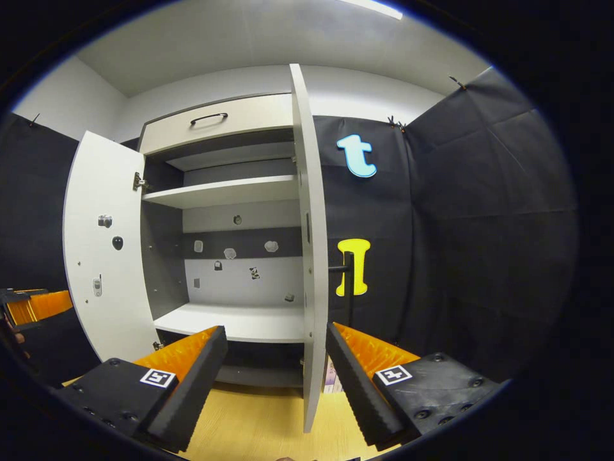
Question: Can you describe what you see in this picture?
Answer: A white cabinet with shelves stands with its doors swung open between dark-covered walls, with a blue letter t and a yellow shape on the wall to its right and black and orange gripper fingers in the foreground.

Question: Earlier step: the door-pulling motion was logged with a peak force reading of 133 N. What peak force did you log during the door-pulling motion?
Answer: The peak force logged was 133 N.

Question: how far is it the point @ column 216, row 122 to the cabinet @ column 228, row 256
Round it.
Answer: 21 in

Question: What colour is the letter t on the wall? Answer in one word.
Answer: Blue

Question: I want the one farther from the camera, the point @ column 216, row 122 or the spot at column 263, row 86.
Answer: The spot at column 263, row 86

Question: Between the cabinet @ column 228, row 256 and the spot at column 243, row 102, which is at greater depth?
Answer: The cabinet @ column 228, row 256

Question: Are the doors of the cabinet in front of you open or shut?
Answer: The cabinet doors are open.

